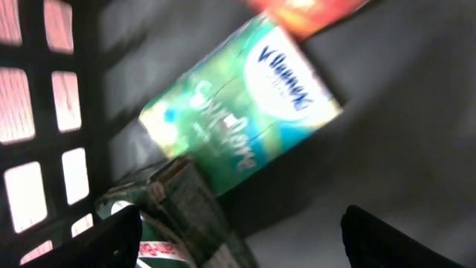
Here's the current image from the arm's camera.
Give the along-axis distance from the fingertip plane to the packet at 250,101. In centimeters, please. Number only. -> 2.6
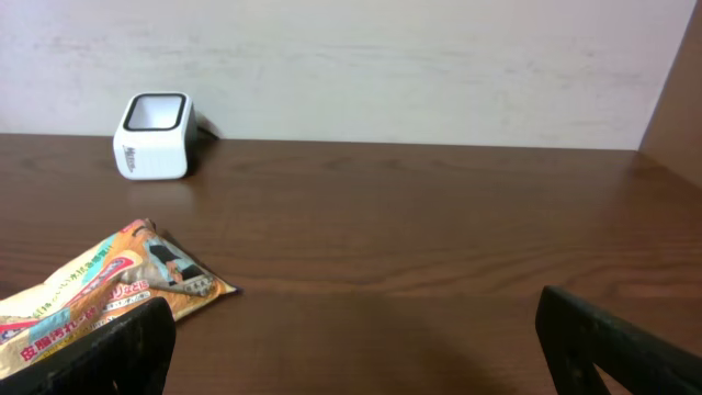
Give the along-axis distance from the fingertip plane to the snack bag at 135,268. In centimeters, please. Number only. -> 15.8
